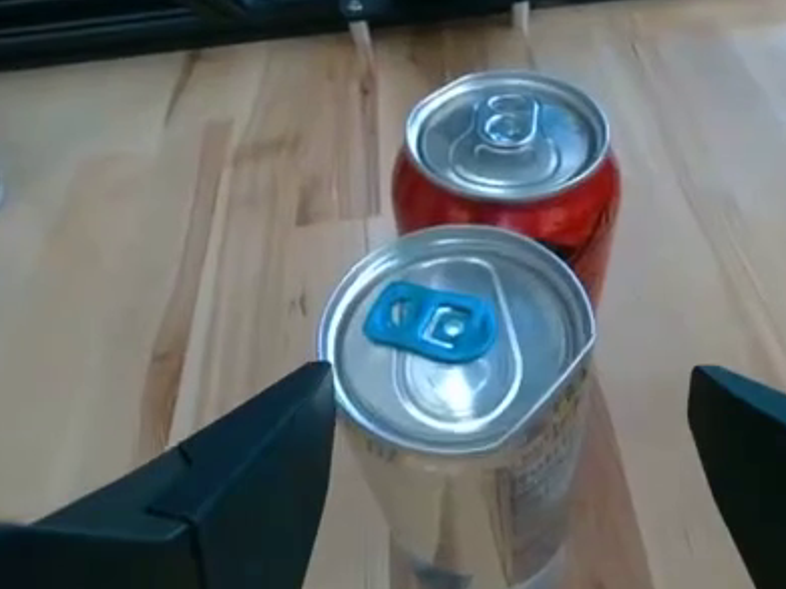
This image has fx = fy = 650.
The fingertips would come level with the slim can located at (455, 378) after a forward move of 1.3cm.
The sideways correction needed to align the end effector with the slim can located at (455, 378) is 1.2cm left.
